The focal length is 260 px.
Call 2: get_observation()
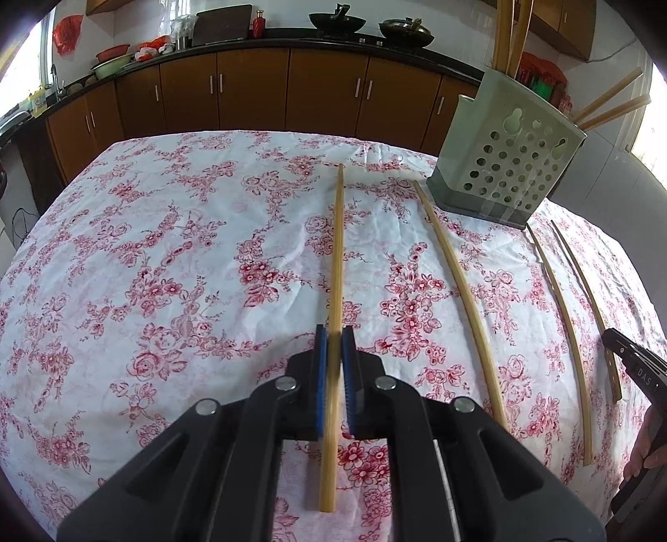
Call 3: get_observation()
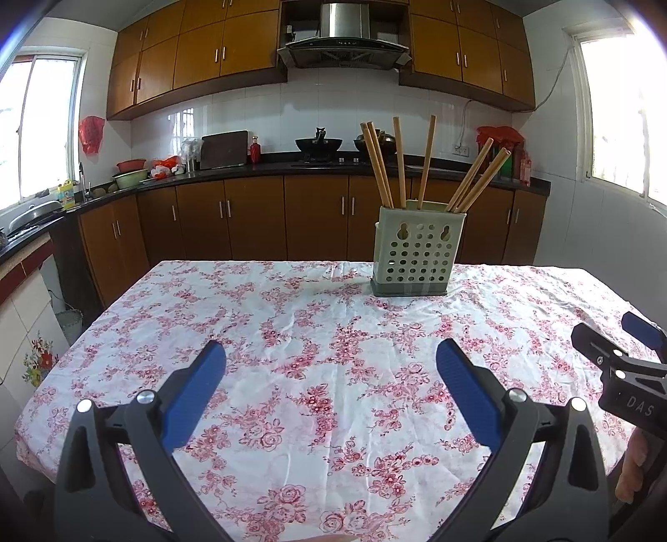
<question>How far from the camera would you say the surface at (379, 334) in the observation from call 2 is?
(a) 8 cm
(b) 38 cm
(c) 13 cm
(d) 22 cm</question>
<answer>c</answer>
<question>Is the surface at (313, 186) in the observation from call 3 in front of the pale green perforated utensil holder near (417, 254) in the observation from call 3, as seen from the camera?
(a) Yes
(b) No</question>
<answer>b</answer>
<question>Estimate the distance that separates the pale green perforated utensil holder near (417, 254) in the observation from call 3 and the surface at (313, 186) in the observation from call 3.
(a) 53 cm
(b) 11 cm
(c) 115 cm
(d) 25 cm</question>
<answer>c</answer>
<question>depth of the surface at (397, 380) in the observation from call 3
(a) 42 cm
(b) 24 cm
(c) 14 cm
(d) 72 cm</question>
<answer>b</answer>
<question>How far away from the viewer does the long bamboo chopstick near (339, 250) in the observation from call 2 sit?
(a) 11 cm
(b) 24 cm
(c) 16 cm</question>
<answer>c</answer>
